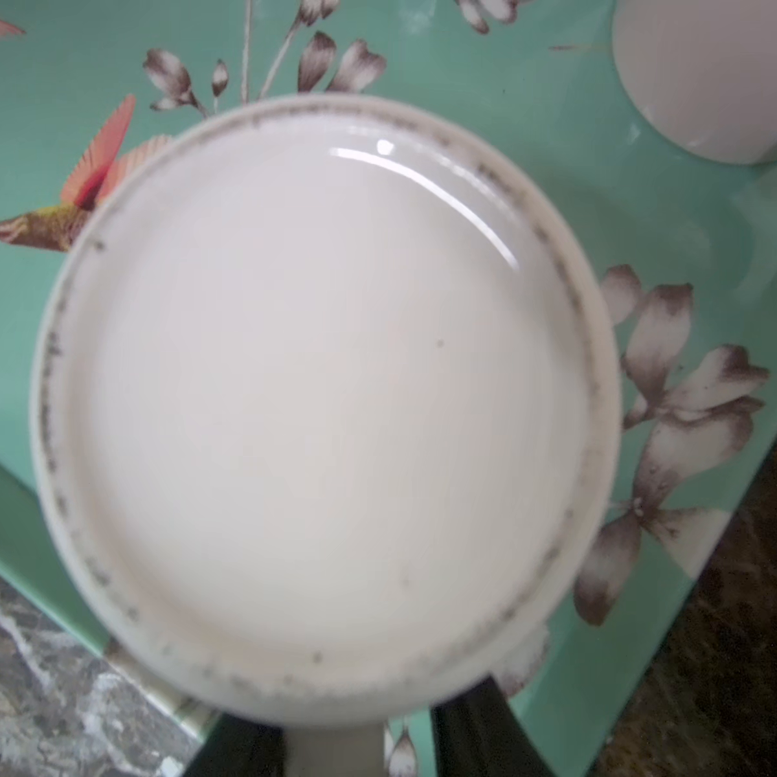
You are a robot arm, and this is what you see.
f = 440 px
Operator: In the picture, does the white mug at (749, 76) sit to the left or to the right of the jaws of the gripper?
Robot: Right.
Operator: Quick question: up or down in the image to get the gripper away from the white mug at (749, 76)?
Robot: Down.
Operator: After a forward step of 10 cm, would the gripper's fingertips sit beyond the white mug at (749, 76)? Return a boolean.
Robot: True
